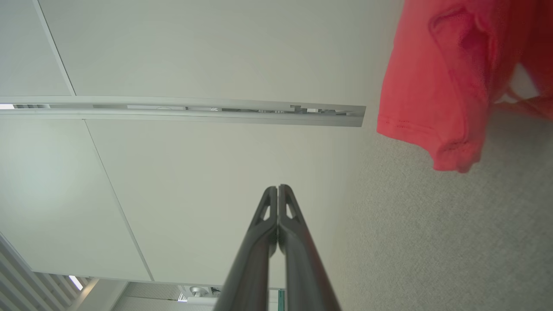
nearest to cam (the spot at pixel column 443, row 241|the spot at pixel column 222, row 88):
the spot at pixel column 443, row 241
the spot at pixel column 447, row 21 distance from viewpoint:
9.4cm
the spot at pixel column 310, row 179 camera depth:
66.6cm
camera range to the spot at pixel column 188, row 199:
73.5cm
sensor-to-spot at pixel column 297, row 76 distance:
54.2cm
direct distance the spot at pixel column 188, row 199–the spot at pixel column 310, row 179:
42.3cm
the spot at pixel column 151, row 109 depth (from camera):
61.3cm
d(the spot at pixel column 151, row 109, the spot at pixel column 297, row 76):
42.6cm
